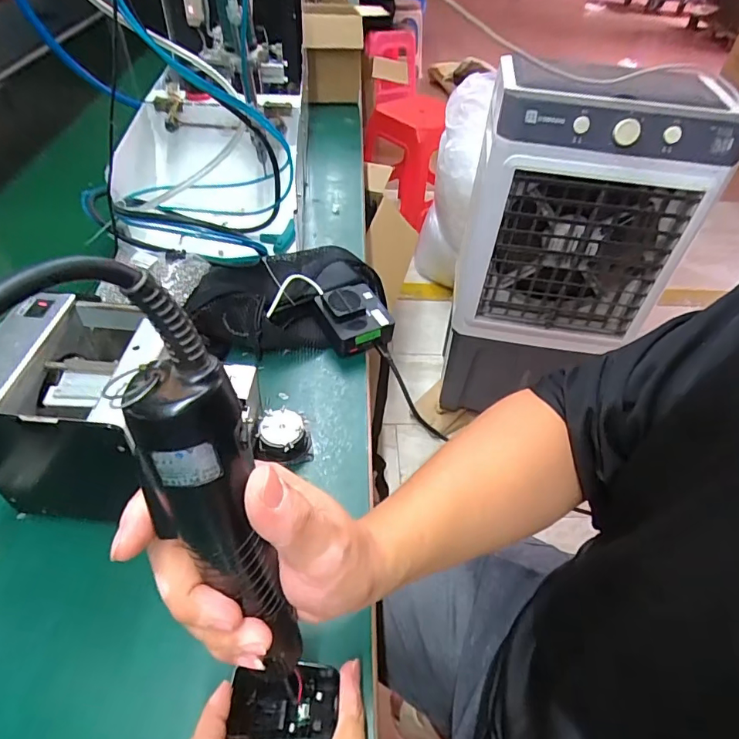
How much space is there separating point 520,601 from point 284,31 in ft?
2.74

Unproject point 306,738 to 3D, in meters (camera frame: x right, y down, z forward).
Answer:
(-0.040, 0.232, 0.304)

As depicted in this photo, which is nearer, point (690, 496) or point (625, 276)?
point (690, 496)

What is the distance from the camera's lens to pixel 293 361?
1.849ft

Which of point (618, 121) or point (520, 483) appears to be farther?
point (618, 121)

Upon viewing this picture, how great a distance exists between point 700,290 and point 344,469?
1.89m

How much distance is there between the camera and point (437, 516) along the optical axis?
0.992 ft

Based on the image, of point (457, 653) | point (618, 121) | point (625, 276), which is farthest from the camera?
point (625, 276)

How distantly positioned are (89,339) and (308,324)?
242 millimetres

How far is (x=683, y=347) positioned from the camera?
0.30 meters

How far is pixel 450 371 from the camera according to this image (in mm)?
1325

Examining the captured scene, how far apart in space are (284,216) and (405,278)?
48.54 inches

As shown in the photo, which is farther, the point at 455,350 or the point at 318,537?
the point at 455,350

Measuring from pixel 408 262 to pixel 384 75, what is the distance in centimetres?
95.9

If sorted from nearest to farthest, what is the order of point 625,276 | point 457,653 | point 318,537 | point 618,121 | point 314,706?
point 318,537 → point 314,706 → point 457,653 → point 618,121 → point 625,276

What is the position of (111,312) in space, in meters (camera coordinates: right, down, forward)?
(-0.210, -0.046, 0.397)

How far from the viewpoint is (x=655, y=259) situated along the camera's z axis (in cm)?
93.8

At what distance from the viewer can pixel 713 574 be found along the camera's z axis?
23.0cm

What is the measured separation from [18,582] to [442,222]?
1.48 m

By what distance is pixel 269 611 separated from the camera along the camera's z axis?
24.4 centimetres

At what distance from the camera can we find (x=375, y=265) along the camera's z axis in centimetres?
175.7

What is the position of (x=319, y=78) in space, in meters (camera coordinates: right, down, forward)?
(-0.104, -0.601, 1.015)

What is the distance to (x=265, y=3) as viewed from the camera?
683 mm
